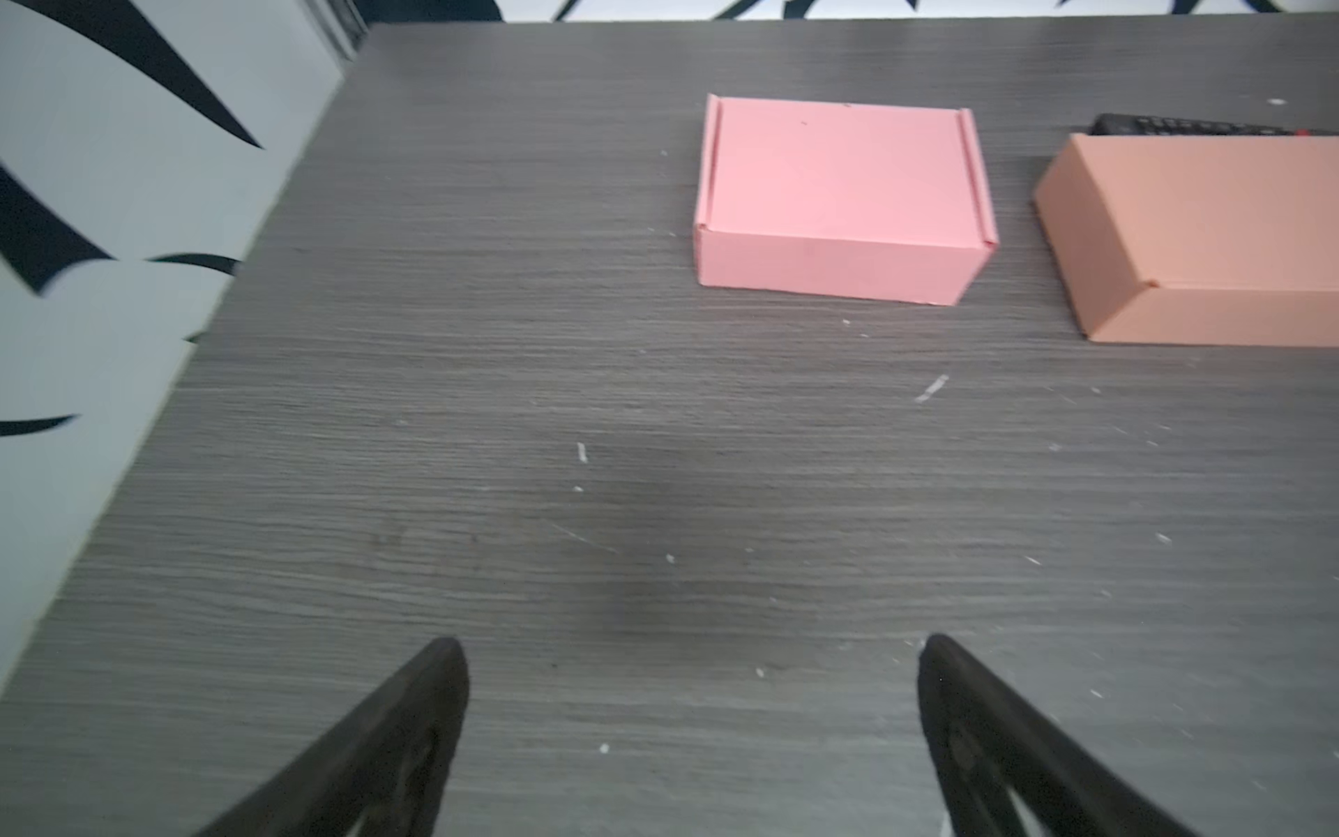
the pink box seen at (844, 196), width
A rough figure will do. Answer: 0.11 metres.
